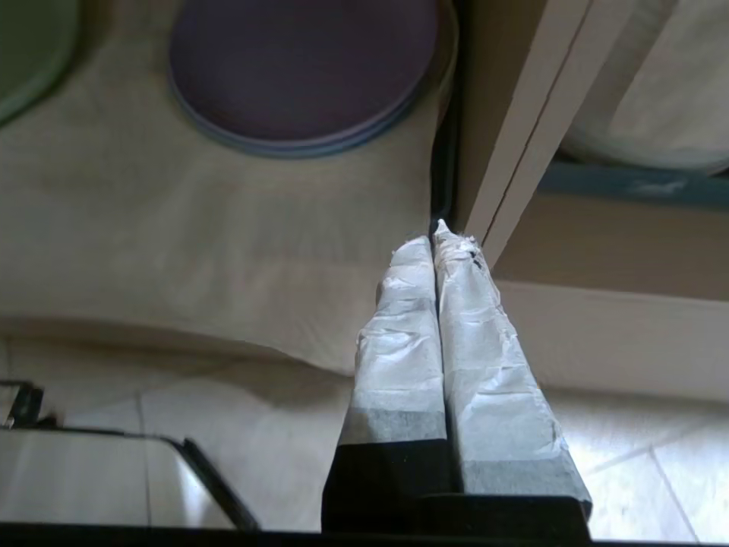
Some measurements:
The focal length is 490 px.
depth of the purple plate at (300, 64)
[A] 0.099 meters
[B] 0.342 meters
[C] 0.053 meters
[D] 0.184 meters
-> B
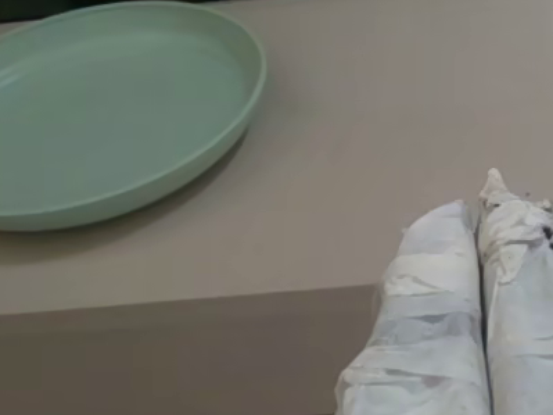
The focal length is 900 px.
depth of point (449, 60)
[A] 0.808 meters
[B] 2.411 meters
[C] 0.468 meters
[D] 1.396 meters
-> C
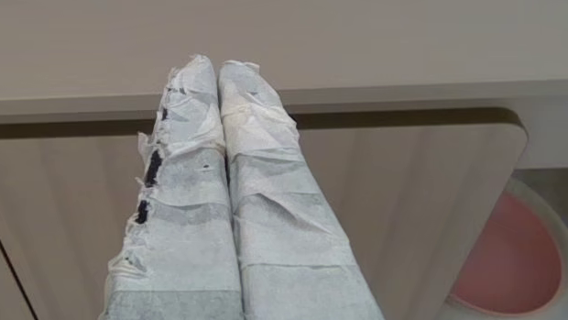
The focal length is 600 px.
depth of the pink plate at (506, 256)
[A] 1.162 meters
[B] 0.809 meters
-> B
